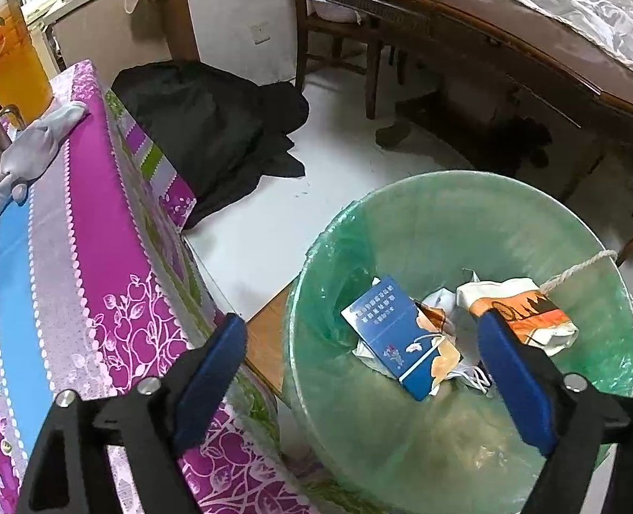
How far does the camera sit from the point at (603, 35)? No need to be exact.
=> It's 34 cm away.
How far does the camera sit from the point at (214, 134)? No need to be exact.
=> It's 109 cm away.
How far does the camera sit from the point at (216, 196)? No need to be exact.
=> It's 115 cm away.
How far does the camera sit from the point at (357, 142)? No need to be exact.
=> It's 128 cm away.
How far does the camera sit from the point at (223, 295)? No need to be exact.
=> It's 102 cm away.
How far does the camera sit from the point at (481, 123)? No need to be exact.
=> It's 95 cm away.
